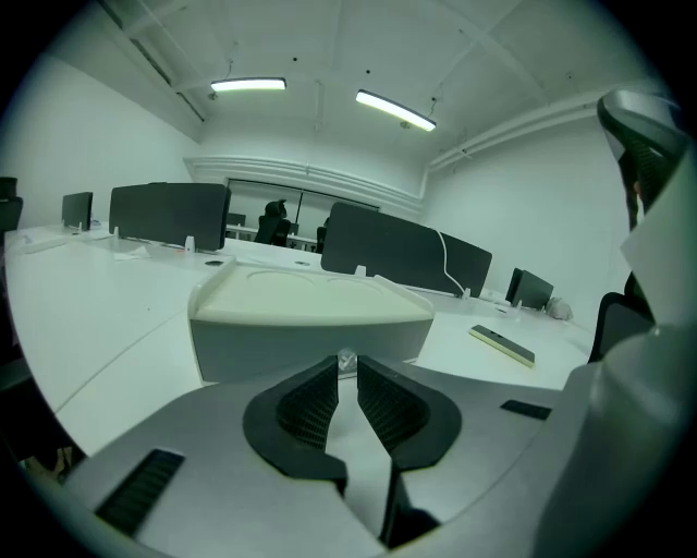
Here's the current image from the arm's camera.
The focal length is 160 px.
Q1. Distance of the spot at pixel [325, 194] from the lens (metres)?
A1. The depth is 3.555 m.

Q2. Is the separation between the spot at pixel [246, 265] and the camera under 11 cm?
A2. no

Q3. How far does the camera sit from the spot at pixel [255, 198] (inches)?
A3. Estimated at 127.9 in.

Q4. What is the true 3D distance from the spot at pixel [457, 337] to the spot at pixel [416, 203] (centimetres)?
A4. Somewhere around 365.6 cm.

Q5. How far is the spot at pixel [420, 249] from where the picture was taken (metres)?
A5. I'd estimate 0.595 m.

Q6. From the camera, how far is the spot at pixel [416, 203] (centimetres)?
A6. The camera is 325.4 cm from the spot at pixel [416, 203].

